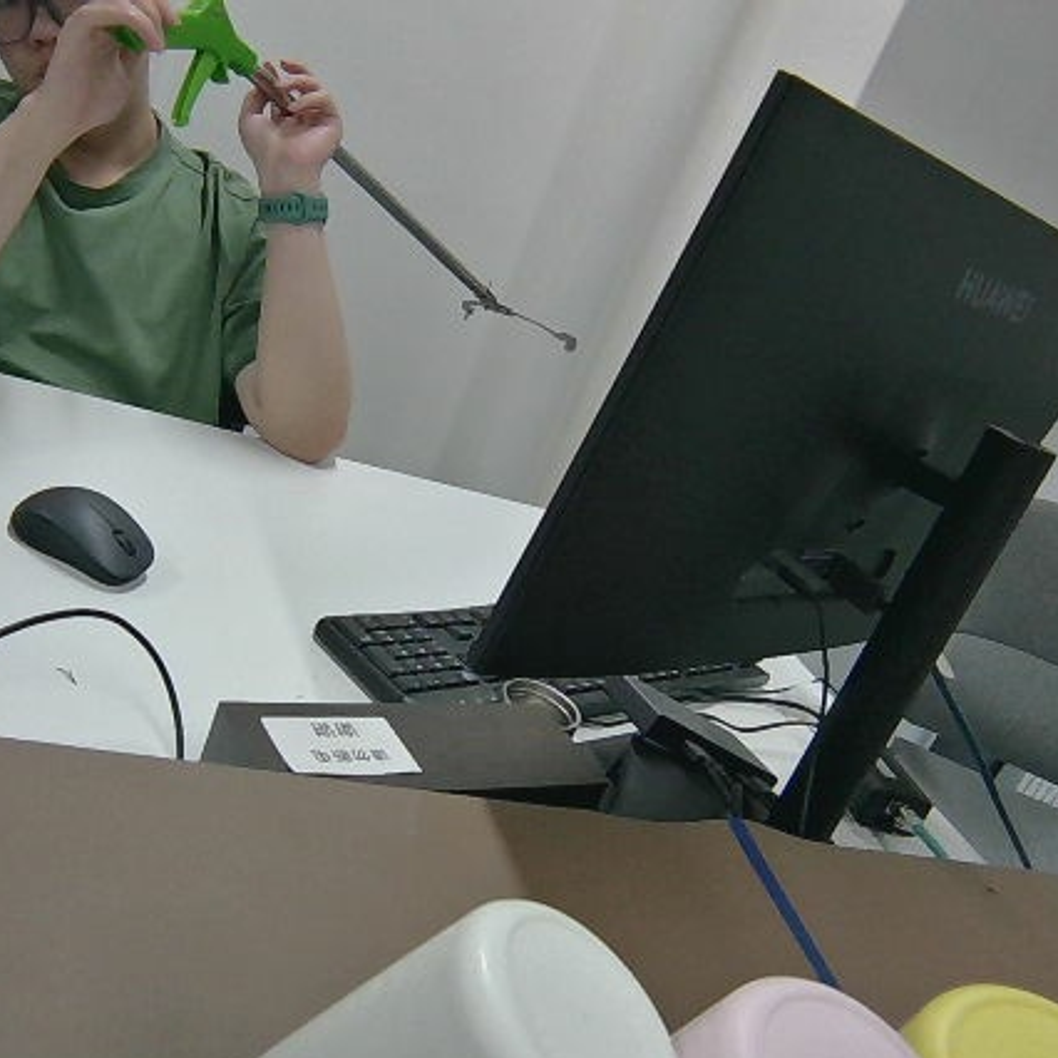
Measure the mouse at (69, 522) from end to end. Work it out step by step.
Actual size: about 9.9 cm
Endpoints: (25, 499), (150, 564)
Size in pixels = sqrt((150 - 25)^2 + (564 - 499)^2) = 141 px
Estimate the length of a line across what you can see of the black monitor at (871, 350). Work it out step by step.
Actual size: about 30.7 cm
Endpoints: (705, 662), (965, 176)
Size in pixels = sqrt((965 - 705)^2 + (662 - 176)^2) = 551 px
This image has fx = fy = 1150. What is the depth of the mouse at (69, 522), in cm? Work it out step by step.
Distance = focal length * actual size / size in pixels = 1150 * 9.9 / 141 = 80.7 cm
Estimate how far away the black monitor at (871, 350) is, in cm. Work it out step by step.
Distance = focal length * actual size / size in pixels = 1150 * 30.7 / 551 = 64.1 cm
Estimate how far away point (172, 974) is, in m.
0.40
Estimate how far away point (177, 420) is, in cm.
112.3
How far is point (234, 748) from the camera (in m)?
0.60
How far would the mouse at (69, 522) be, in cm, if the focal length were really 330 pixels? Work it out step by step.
Distance = focal length * actual size / size in pixels = 330 * 9.9 / 141 = 23.2 cm
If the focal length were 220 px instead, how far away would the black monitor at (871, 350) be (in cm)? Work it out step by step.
Distance = focal length * actual size / size in pixels = 220 * 30.7 / 551 = 12.3 cm
